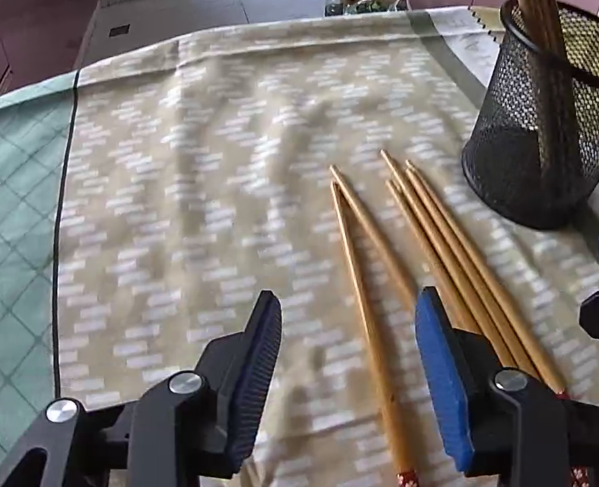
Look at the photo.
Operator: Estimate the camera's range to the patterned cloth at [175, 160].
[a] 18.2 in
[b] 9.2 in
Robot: [b]
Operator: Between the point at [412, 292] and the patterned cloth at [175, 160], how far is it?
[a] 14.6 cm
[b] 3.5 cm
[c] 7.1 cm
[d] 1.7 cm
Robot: [a]
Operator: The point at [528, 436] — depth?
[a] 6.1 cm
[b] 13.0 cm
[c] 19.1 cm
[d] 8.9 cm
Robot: [a]
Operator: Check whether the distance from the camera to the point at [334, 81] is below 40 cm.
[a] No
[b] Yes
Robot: [b]
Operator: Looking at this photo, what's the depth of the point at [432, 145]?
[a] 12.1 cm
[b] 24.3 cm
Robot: [b]
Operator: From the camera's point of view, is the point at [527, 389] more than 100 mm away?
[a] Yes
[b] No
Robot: [b]
